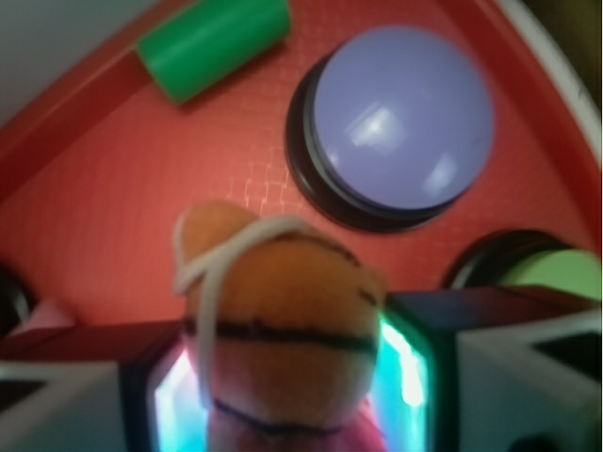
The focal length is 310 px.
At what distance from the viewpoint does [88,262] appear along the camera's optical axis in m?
0.141

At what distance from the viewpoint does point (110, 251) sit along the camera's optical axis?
0.142 m

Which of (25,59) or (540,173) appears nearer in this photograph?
(25,59)

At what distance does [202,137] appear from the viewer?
0.144 meters

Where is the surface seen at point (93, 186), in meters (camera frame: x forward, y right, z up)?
(0.142, -0.090, 0.020)

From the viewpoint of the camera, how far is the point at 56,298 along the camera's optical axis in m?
0.140

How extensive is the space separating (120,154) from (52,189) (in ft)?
0.121

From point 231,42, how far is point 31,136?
98 mm

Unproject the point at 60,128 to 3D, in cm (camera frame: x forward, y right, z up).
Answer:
(13.5, -10.3, 4.7)

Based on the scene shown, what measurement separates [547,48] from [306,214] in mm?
175

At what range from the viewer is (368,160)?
114 mm

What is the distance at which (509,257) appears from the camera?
12.9 cm

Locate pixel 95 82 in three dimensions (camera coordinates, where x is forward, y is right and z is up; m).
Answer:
(0.131, -0.084, 0.065)

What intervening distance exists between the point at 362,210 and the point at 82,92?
0.434 feet

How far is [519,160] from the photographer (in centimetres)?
15.5

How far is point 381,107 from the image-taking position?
0.370 ft

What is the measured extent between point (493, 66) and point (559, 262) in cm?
10.2

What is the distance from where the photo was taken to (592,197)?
0.491 feet

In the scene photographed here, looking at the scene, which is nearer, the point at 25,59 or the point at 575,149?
the point at 25,59

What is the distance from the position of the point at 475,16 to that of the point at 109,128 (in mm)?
186

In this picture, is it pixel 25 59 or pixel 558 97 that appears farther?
pixel 558 97
